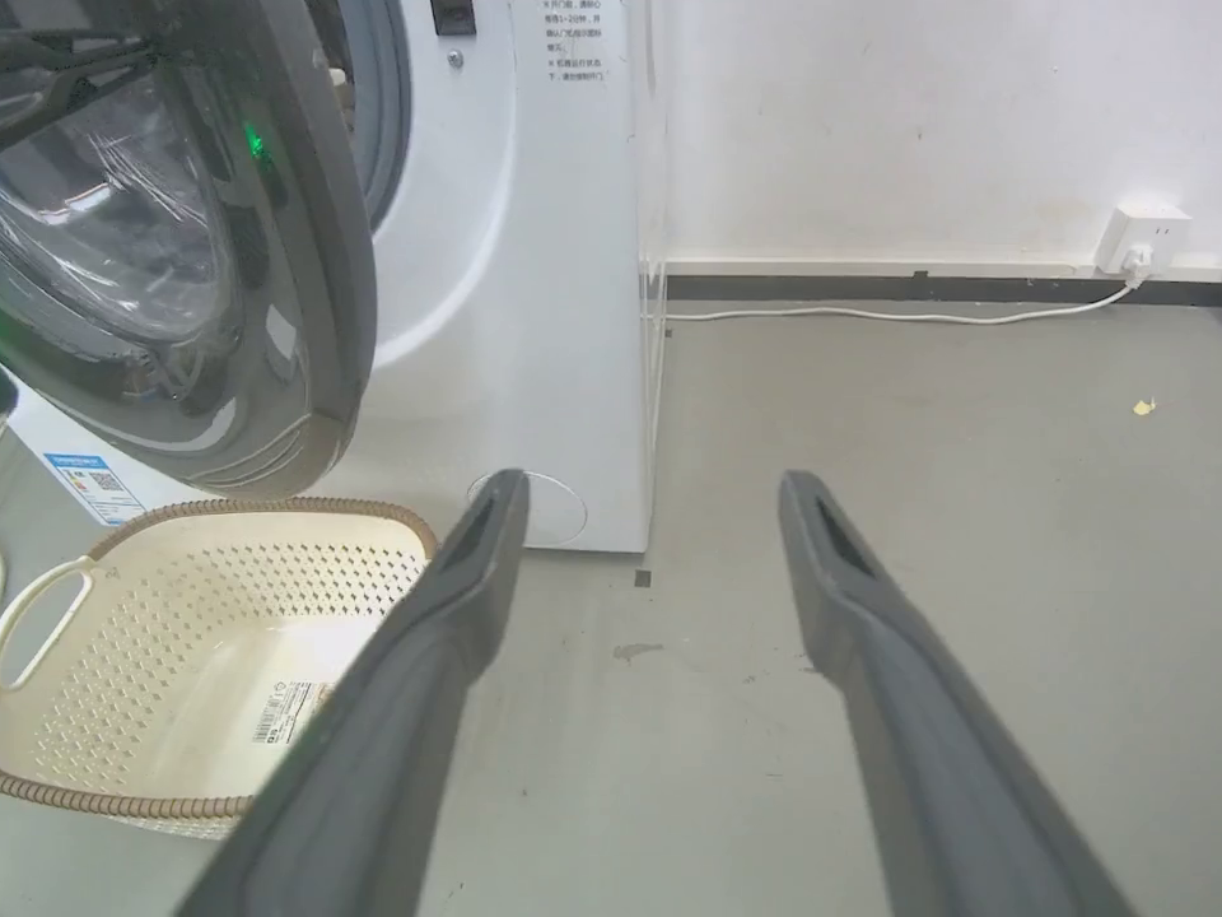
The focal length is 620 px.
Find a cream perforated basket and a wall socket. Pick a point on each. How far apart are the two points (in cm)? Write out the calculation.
Cream perforated basket: pixel (236, 600), depth: about 59.1 cm
Wall socket: pixel (1146, 224), depth: about 84.6 cm
Difference in the image plane: about 119.1 cm
Depth difference = 84.6 - 59.1 = 25.5 cm
Distance = sqrt(difference in the image plane^2 + depth difference^2) = sqrt(119.1^2 + 25.5^2) = 121.8 cm
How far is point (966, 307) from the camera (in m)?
0.934
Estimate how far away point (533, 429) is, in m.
0.525
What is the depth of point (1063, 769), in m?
0.505
